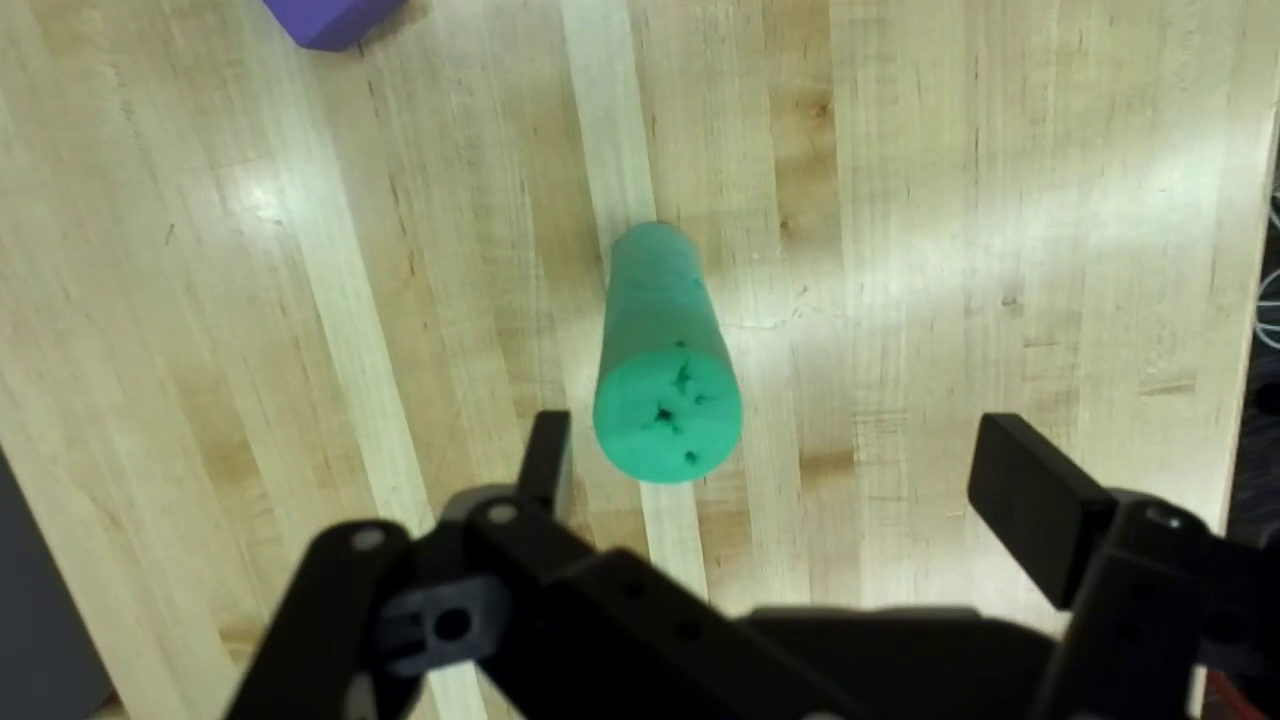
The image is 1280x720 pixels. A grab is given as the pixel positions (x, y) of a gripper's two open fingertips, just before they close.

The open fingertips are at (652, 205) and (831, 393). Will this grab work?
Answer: No

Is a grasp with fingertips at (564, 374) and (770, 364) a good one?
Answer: Yes

